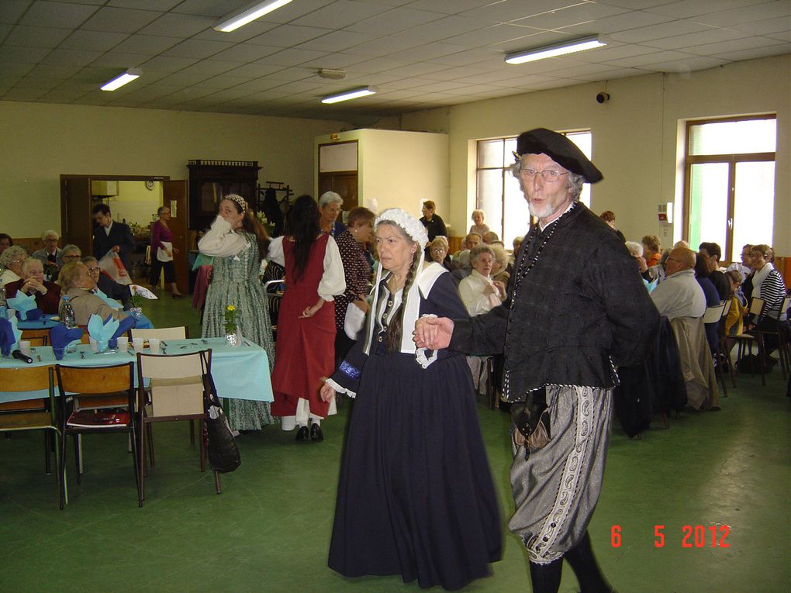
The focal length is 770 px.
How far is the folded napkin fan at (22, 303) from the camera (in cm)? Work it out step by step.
Edge pixels: (7, 304), (37, 304)
Physical size: about 23.1 cm
Size in pixels = 37 - 7 = 30 px
Depth = focal length * physical size / size in pixels = 770 * 23.1 / 30 = 592.9 cm
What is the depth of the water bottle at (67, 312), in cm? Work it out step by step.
Edge pixels: (63, 297), (69, 328)
Physical size: about 20.2 cm
Size in pixels = sqrt((69 - 63)^2 + (328 - 297)^2) = 32 px
Depth = focal length * physical size / size in pixels = 770 * 20.2 / 32 = 486.1 cm
